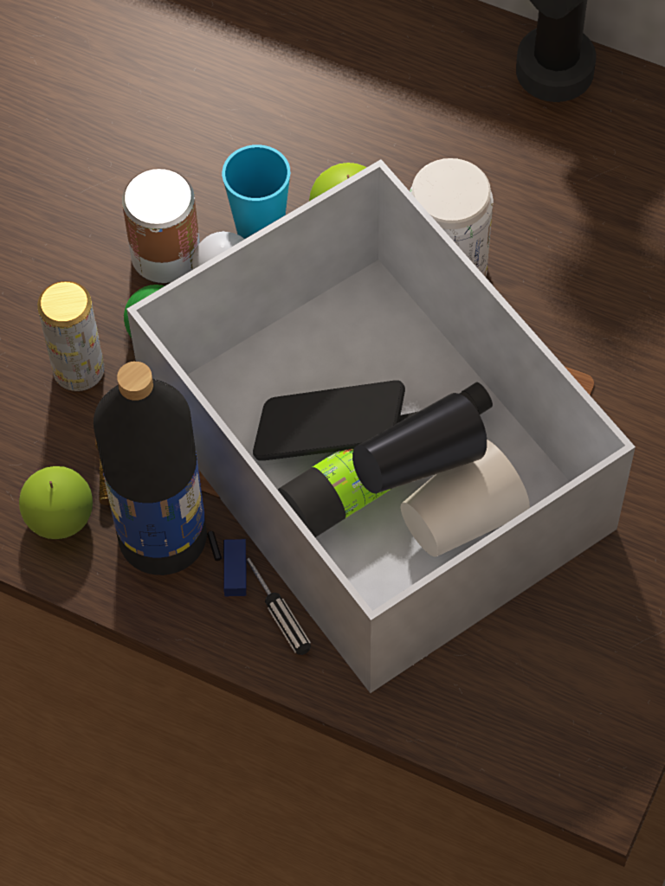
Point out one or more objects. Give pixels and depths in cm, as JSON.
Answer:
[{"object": "phone", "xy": [326, 420], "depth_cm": 222.4}, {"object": "cup", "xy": [256, 187], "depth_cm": 236.0}]

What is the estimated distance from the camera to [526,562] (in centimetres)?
212.4

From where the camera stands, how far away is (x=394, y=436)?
209.0cm

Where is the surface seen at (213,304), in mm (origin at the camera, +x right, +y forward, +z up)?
(-118, 2226, 137)

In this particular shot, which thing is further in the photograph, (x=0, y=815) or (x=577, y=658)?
(x=0, y=815)

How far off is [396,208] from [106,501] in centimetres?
41.0

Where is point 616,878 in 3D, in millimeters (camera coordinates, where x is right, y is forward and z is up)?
(364, 2875, -559)

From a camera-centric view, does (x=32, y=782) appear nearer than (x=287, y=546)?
No

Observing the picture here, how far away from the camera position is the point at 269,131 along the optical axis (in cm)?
245.2

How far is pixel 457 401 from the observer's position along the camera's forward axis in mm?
2123

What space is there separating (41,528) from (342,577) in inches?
13.34

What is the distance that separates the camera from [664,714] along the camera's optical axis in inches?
83.48

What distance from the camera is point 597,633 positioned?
216.1cm

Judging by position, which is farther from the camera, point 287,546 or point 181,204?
point 181,204

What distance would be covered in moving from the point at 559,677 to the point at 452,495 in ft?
0.661

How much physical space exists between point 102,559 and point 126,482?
196 millimetres

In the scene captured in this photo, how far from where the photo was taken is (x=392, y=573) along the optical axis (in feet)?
7.188

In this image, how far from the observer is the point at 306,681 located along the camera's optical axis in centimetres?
214.1
